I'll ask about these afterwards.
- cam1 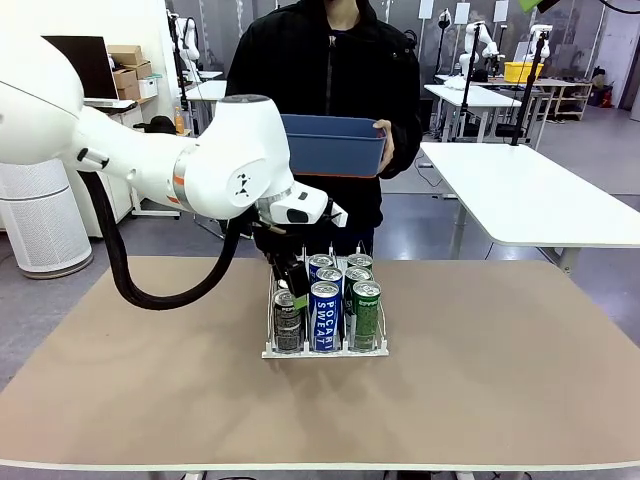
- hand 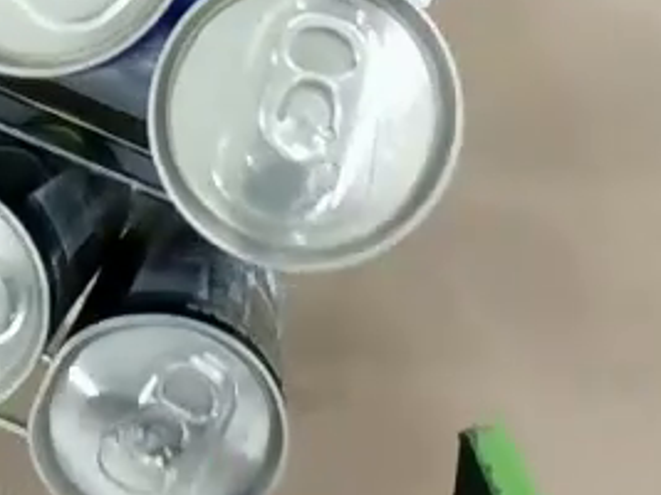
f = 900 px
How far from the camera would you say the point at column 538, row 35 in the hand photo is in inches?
11.3
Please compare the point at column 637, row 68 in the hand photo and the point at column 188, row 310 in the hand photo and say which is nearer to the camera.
point at column 188, row 310 in the hand photo
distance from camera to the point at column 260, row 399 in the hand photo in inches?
6.9
